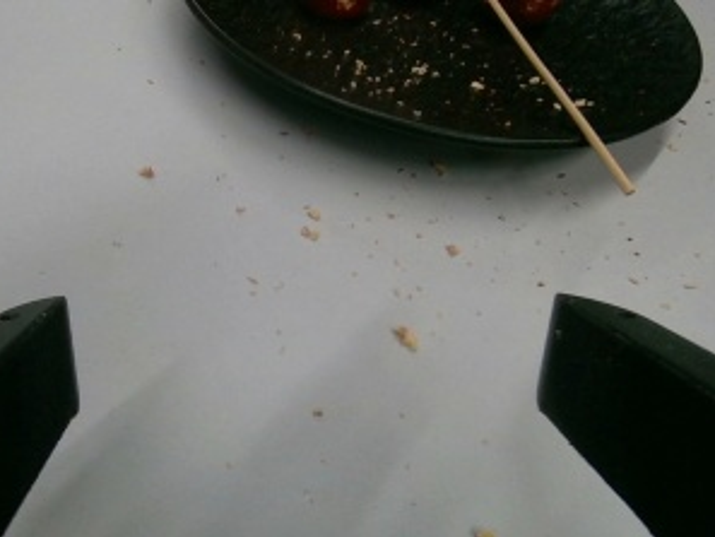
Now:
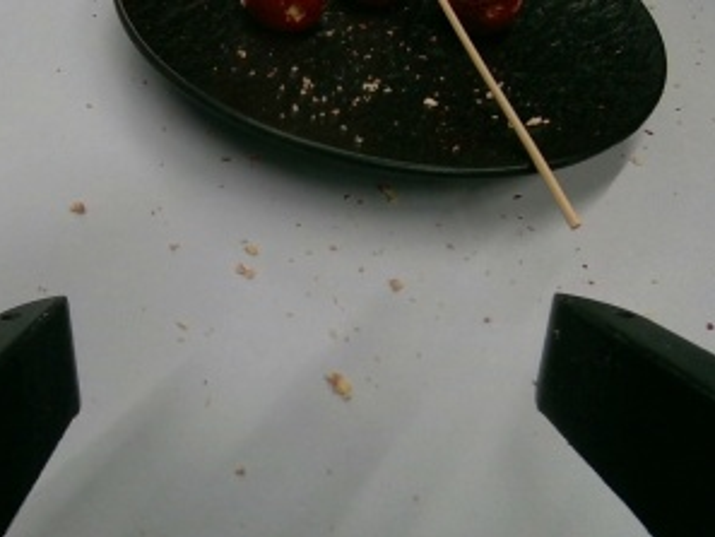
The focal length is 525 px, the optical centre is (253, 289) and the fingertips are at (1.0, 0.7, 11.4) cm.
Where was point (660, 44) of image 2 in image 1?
[694, 37]
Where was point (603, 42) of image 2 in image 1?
[637, 35]
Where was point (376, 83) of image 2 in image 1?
[424, 67]
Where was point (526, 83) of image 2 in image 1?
[565, 71]
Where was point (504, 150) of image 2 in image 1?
[553, 126]
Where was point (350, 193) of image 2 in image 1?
[403, 167]
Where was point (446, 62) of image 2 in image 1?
[488, 51]
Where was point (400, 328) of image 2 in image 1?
[456, 288]
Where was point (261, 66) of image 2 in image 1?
[316, 48]
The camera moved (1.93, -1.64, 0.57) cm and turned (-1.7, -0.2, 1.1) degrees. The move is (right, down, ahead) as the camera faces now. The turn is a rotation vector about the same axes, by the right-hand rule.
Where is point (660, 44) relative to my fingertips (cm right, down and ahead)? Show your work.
Same point in image 1: (694, 37)
Lens distortion: small
Corrected for the turn = (694, 37) rotated by (1.7, 0.2, -1.1) degrees = (699, 8)
Shift in x = 699 - 660 = 39 px
Pixels from centre = 699 - 253 = 446 px
Depth = (focal length · move right - pixels from centre · move ahead) / shift = (525 · 1.93 - 446 · 0.57) / 39 = (1013.25 - 254.22) / 39 = 759.03 / 39 = 19.5 cm
Right of the camera ≈ 15.3 cm
Down from the camera ≈ -9.2 cm
Offset = (right, down, depth) - fingertips = (15.3, -9.2, 19.5) - (1.0, 0.7, 11.4) = (14.3, -9.9, 8.1) cm
Between the fingers? no
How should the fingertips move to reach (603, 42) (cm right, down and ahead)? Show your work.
Same point in image 1: (637, 35)
Lens distortion: small
Corrected for the turn = (637, 35) rotated by (1.7, 0.2, -1.1) degrees = (641, 7)
Shift in x = 641 - 603 = 38 px
Pixels from centre = 641 - 253 = 388 px
Depth = (focal length · move right - pixels from centre · move ahead) / shift = (525 · 1.93 - 388 · 0.57) / 38 = (1013.25 - 221.16) / 38 = 792.09 / 38 = 20.8 cm
Right of the camera ≈ 14.0 cm
Down from the camera ≈ -9.9 cm
Offset = (right, down, depth) - fingertips = (14.0, -9.9, 20.8) - (1.0, 0.7, 11.4) = (13.0, -10.6, 9.4) cm
Between the fingers? no
